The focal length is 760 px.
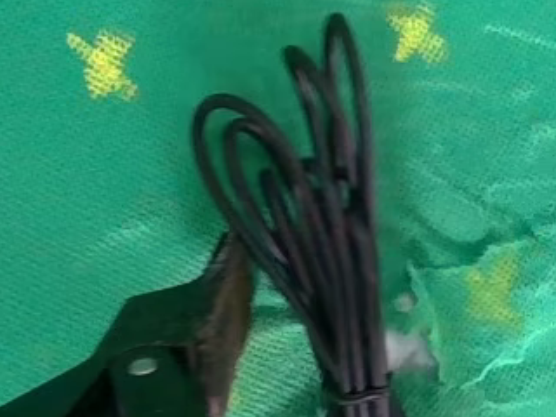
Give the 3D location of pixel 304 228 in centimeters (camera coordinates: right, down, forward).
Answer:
(0.5, 0.4, 14.3)

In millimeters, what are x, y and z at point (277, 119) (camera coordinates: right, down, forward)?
(0, -18, 155)

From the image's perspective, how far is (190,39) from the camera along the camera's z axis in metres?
0.152

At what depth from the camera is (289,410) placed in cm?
15.5

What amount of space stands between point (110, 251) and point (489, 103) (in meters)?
0.085

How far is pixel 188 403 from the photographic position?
0.337ft

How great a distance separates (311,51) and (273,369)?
0.215ft

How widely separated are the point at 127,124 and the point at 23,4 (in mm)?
28

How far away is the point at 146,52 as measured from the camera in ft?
0.494

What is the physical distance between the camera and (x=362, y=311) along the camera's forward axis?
0.470 feet

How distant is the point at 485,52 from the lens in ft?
0.534

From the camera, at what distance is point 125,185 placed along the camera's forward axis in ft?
0.492

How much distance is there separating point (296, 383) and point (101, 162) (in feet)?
0.192

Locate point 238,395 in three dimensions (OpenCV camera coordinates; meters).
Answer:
(-0.008, 0.038, 0.155)

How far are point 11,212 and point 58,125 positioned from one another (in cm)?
1.8

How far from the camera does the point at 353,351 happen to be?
142 millimetres

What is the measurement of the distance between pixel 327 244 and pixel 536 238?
0.052 metres

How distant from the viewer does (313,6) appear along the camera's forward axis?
0.157m
